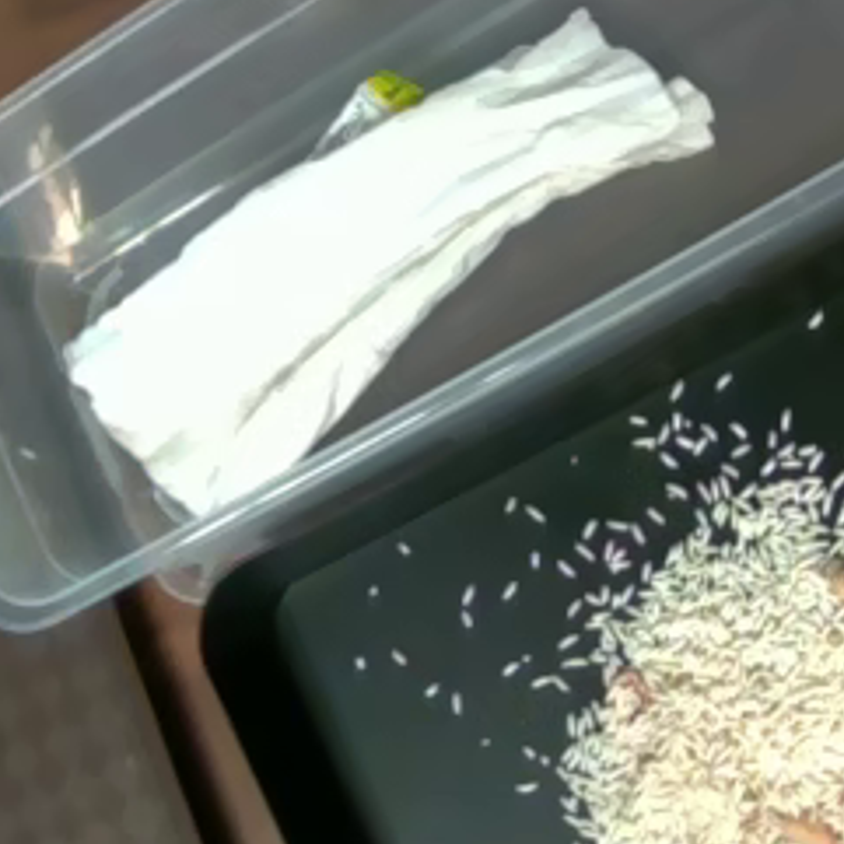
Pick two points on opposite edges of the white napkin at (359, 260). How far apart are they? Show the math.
Actual span ≈ 19.5 cm
Opposite edges: (121, 442), (631, 54)
Span in pixels = √((631 - 121)² + (442 - 54)²) = 641 px
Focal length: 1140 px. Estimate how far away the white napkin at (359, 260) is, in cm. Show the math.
Distance from the camera = focal length · actual span / span in pixels = 1140 · 19.5 / 641 = 34.7 cm
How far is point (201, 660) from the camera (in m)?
0.385
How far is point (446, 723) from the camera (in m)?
0.361
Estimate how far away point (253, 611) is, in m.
0.370
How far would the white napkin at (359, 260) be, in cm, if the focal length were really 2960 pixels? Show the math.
Distance from the camera = focal length · actual span / span in pixels = 2960 · 19.5 / 641 = 90.0 cm
